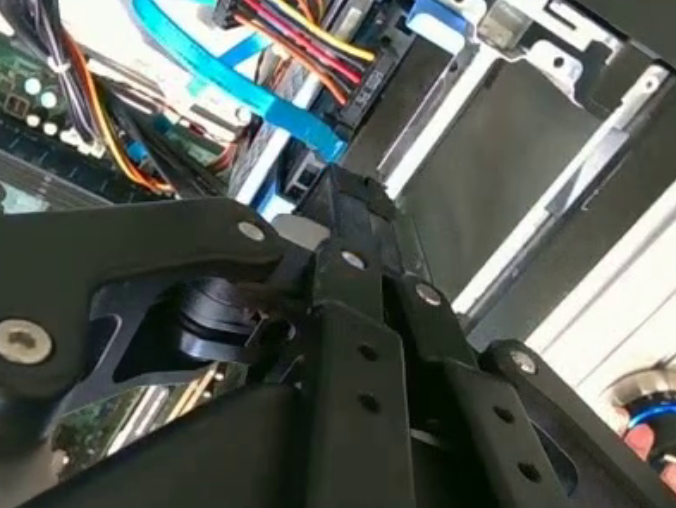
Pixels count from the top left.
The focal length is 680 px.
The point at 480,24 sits 19.7 cm from the camera.
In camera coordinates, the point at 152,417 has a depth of 36.2 cm.
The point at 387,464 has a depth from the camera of 7.7 cm.
